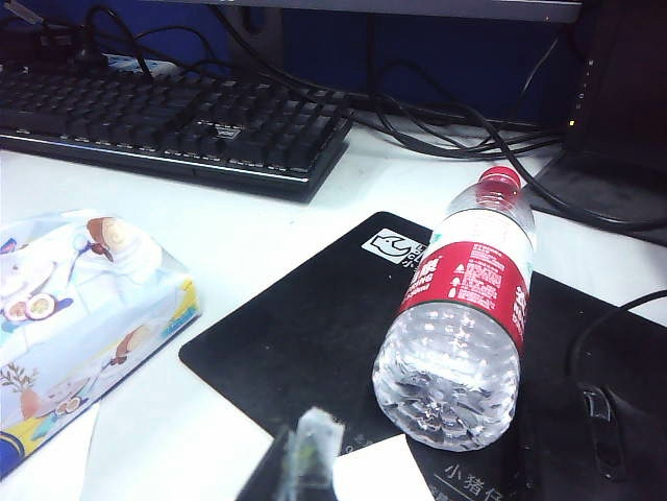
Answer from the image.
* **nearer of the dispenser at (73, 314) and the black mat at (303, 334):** The dispenser.
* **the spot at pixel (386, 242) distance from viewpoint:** 35.4 centimeters.
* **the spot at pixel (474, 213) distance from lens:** 27.5 centimeters.
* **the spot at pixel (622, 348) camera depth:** 27.8 centimeters.
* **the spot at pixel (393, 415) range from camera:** 22.0 centimeters.
